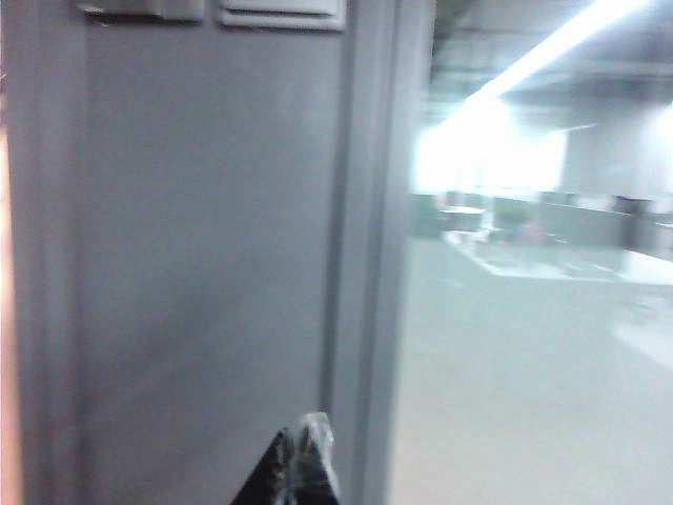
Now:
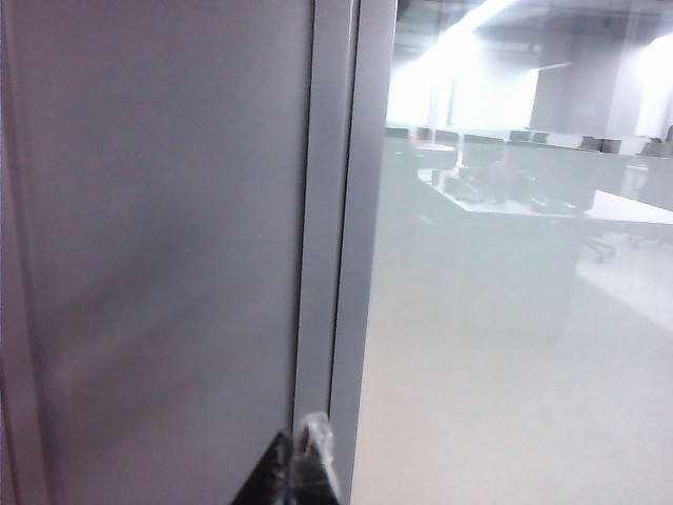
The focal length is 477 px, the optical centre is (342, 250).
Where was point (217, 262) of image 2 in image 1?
[252, 362]
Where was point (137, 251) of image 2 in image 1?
[179, 353]
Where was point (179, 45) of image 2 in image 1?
[223, 171]
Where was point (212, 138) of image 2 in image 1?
[250, 249]
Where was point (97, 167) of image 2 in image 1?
[147, 278]
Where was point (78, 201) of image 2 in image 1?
[129, 308]
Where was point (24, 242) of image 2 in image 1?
[79, 346]
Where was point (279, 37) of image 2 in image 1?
[310, 162]
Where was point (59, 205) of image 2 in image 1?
[112, 312]
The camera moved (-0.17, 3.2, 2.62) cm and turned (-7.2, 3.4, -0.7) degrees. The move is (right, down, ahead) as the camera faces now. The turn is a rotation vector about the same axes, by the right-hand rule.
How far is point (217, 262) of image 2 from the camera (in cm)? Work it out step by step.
In image 1: (252, 362)
Lens distortion: small
Corrected for the turn = (252, 362) rotated by (7.2, -3.4, 0.7) degrees = (224, 300)
Shift in y = 300 - 262 = 38 px
Pixels from centre = 300 - 250 = 50 px
Depth = (focal length * move down - pixels from centre * move ahead) / shift = (477 * 3.2 - 50 * 2.62) / 38 = (1526.4 - 131) / 38 = 1395.4 / 38 = 36.7 cm
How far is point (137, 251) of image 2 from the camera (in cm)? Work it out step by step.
In image 1: (179, 353)
Lens distortion: small
Corrected for the turn = (179, 353) rotated by (7.2, -3.4, 0.7) degrees = (149, 291)
Shift in y = 291 - 251 = 40 px
Pixels from centre = 291 - 250 = 41 px
Depth = (focal length * move down - pixels from centre * move ahead) / shift = (477 * 3.2 - 41 * 2.62) / 40 = (1526.4 - 107.42) / 40 = 1418.98 / 40 = 35.5 cm
